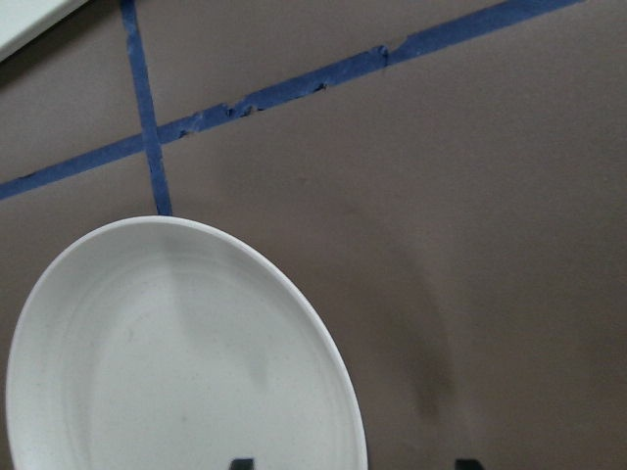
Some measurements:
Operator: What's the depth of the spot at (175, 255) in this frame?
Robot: 0.222 m.
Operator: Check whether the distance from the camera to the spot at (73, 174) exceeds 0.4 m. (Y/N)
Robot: N.
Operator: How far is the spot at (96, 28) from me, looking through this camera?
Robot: 0.253 m.
